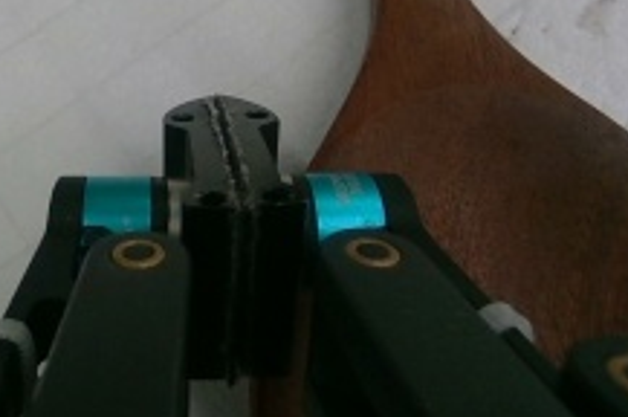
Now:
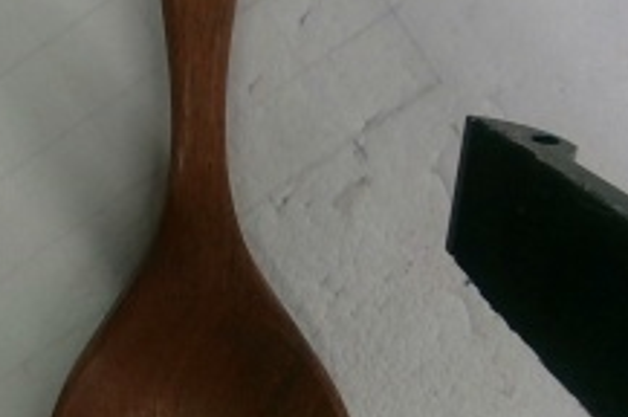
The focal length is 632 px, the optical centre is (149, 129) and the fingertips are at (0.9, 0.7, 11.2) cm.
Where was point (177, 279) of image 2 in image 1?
[417, 61]
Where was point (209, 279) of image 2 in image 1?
[459, 55]
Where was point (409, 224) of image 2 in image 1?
out of view
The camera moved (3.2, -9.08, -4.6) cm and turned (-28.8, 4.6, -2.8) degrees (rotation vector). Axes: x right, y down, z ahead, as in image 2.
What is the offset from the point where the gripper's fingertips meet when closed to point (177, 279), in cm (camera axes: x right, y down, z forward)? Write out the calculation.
In image 1: (417, 61)
Lens distortion: small
Corrected for the turn = (417, 61) rotated by (28.8, -4.6, 2.8) degrees = (417, -287)
Disparity in y = -287 - 279 = -566 px
Pixels from centre = -287 - 129 = -416 px
Depth = (focal length * move down - pixels from centre * move ahead) / disparity = (632 * (-9.08) - (-416) * (-4.6)) / (-566) = (-5738.56 - 1913.6) / (-566) = -7652.16 / (-566) = 13.5 cm
Right of the camera = (x - centre x) * depth / focal length = (177 - 149) * 13.5 / 632 = 0.6 cm
Down from the camera = (y - centre y) * depth / focal length = (279 - 129) * 13.5 / 632 = 3.2 cm
From the fingertips = (right, down, depth) - fingertips = (0.6, 3.2, 13.5) - (0.9, 0.7, 11.2) = (-0.3, 2.5, 2.3) cm
Between the fingers? no
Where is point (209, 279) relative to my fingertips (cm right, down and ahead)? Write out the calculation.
In image 1: (459, 55)
Lens distortion: small
Corrected for the turn = (459, 55) rotated by (28.8, -4.6, 2.8) degrees = (466, -291)
Disparity in y = -291 - 279 = -570 px
Pixels from centre = -291 - 129 = -420 px
Depth = (focal length * move down - pixels from centre * move ahead) / disparity = (632 * (-9.08) - (-420) * (-4.6)) / (-570) = (-5738.56 - 1932) / (-570) = -7670.56 / (-570) = 13.5 cm
Right of the camera = (x - centre x) * depth / focal length = (209 - 149) * 13.5 / 632 = 1.3 cm
Down from the camera = (y - centre y) * depth / focal length = (279 - 129) * 13.5 / 632 = 3.2 cm
From the fingertips = (right, down, depth) - fingertips = (1.3, 3.2, 13.5) - (0.9, 0.7, 11.2) = (0.4, 2.5, 2.3) cm
Between the fingers? no
